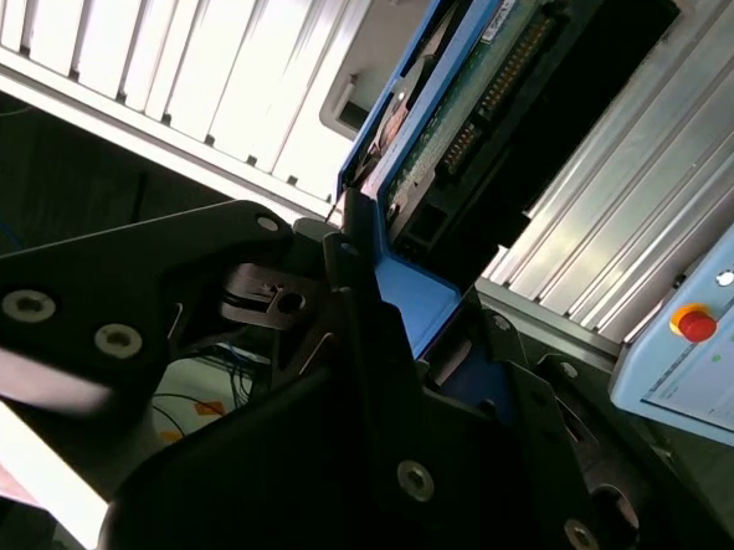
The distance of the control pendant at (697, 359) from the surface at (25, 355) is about 0.589 metres.
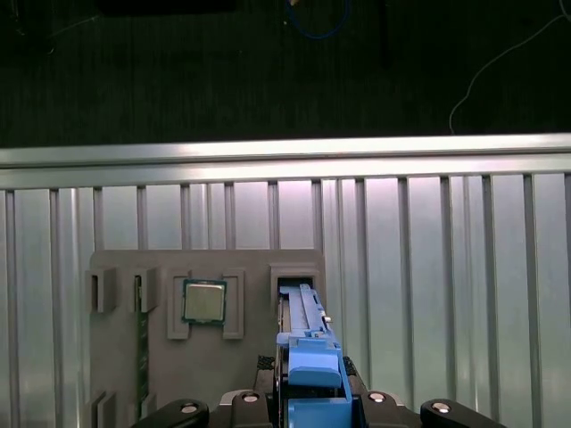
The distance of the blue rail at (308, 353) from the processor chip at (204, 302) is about 0.182 metres.
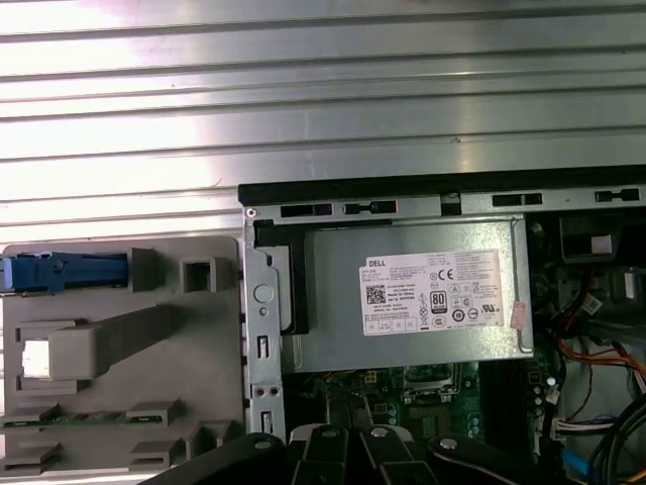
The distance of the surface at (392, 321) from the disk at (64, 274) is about 0.205 metres.
